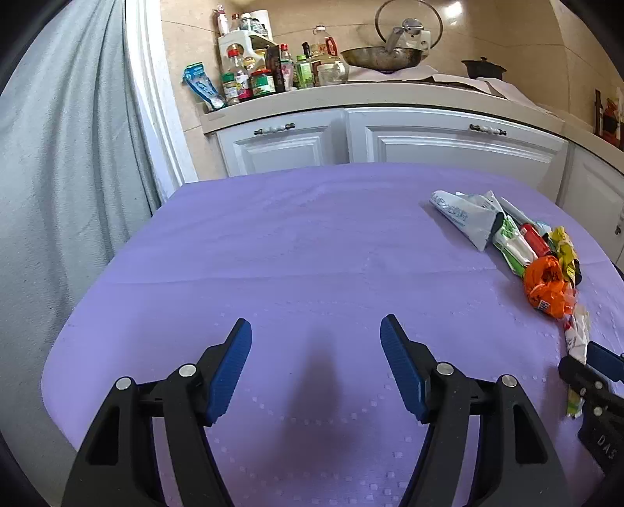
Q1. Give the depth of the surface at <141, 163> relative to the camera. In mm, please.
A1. Roughly 389 mm.

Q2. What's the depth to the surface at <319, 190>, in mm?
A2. The camera is 353 mm from the surface at <319, 190>.

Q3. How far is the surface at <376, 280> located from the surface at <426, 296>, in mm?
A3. Close to 44 mm.

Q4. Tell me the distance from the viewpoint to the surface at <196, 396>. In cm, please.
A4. Approximately 6.4 cm.

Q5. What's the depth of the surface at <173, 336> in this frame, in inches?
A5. The surface at <173, 336> sits about 6.9 in away.

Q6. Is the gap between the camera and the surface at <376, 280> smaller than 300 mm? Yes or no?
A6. yes

